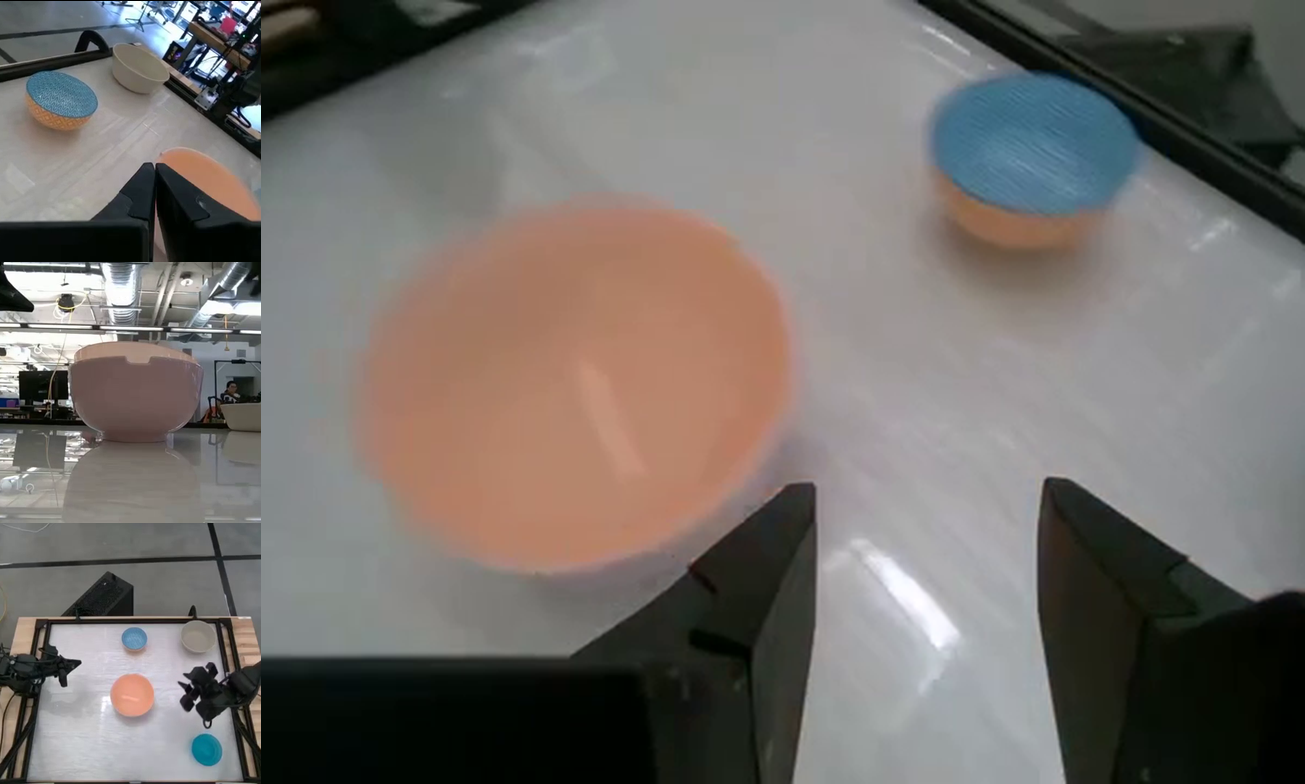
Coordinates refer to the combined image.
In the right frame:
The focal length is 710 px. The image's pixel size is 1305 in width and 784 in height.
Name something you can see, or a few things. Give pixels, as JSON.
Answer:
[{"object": "orange-pink bowl", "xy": [573, 414]}]

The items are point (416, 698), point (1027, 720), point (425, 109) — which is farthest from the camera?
point (425, 109)

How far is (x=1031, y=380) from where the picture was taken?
1.283 ft

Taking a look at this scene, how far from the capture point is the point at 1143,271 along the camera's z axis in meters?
0.422

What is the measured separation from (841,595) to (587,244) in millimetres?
222

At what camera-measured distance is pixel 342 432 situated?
1.374ft

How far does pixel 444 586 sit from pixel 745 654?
1.190ft

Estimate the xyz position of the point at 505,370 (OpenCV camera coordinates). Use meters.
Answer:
(-0.142, -0.011, 0.368)

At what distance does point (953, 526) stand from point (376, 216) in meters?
0.456

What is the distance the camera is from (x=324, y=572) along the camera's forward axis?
0.385 meters

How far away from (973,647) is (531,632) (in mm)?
216

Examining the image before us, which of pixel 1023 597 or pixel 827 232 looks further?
pixel 827 232

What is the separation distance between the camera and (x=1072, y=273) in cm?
42.8

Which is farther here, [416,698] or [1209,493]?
[1209,493]

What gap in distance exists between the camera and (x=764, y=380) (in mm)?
335

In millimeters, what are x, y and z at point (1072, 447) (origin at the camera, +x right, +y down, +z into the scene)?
(156, 30, 367)

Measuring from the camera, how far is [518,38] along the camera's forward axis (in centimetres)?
62.6

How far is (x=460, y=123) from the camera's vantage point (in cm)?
56.5
